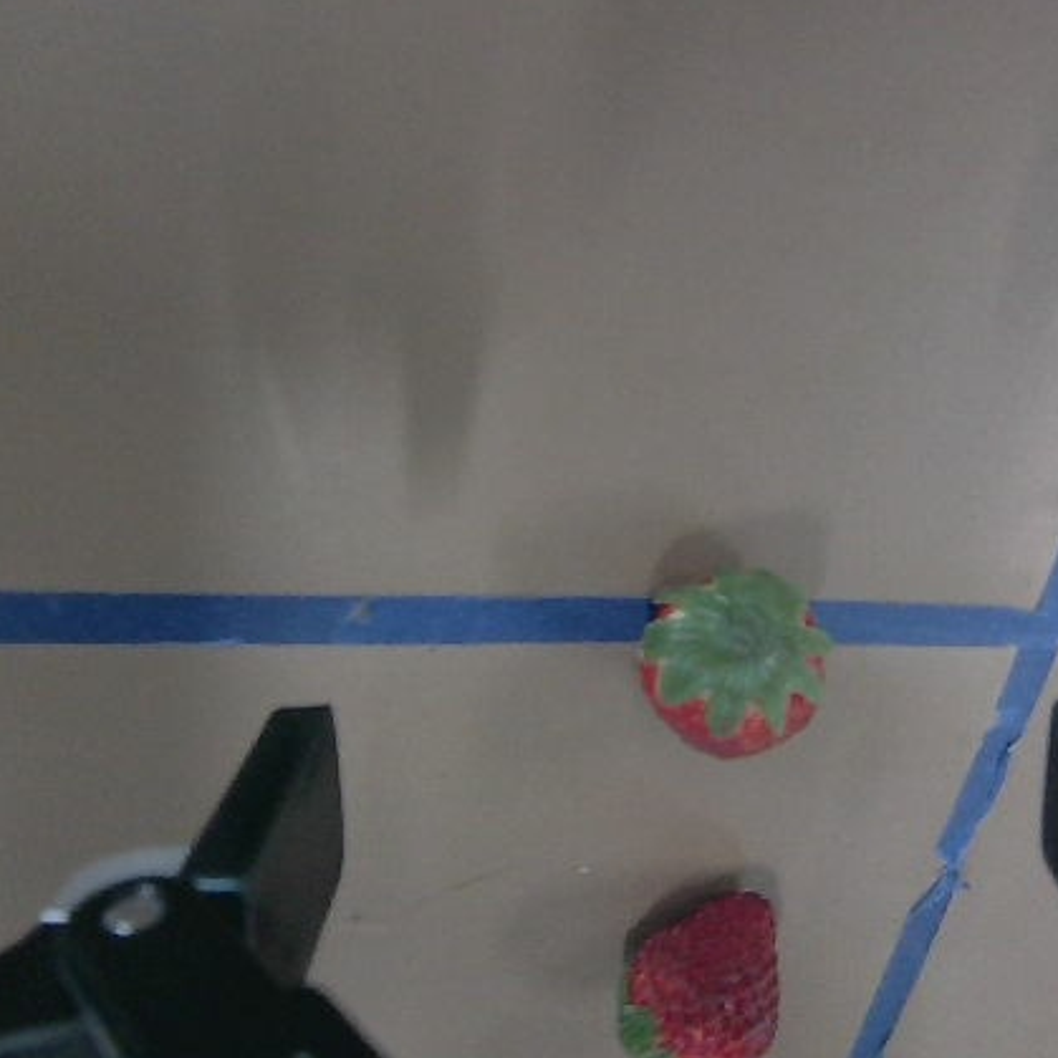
> What's the range from the camera to the strawberry at [731, 655]?
(A) 19.1 cm
(B) 9.2 cm
(A)
> need width of the strawberry at [731, 655]
3.1 cm
